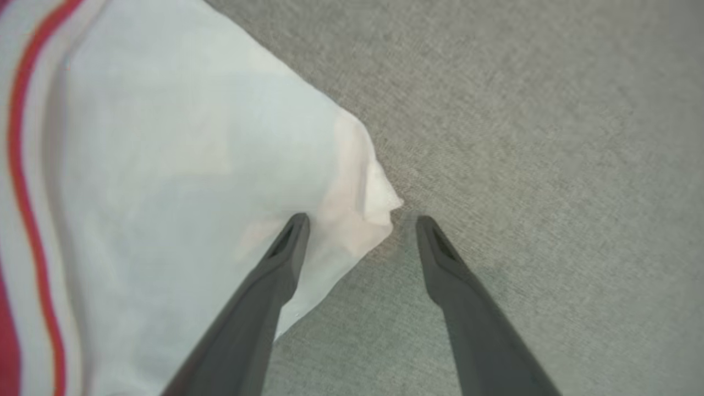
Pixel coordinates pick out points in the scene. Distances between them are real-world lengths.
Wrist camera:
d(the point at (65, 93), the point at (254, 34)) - 2.5 inches
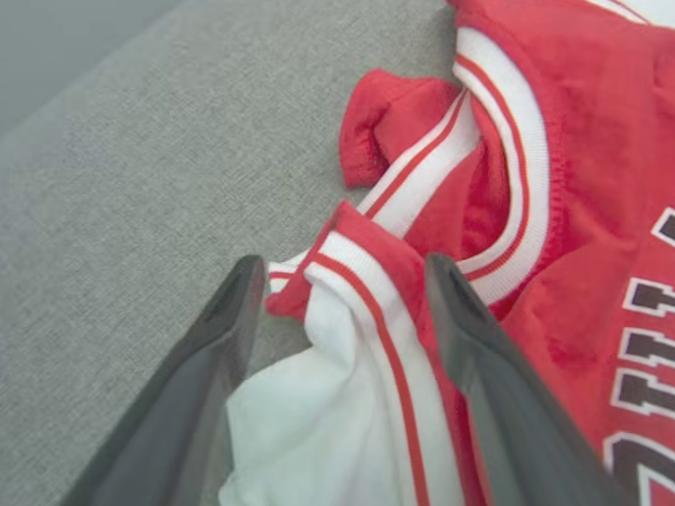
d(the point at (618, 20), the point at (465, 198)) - 4.4 inches
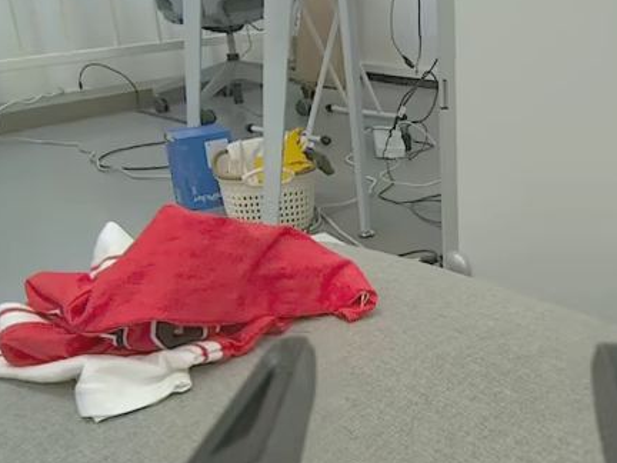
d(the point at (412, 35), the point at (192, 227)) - 108.2 inches
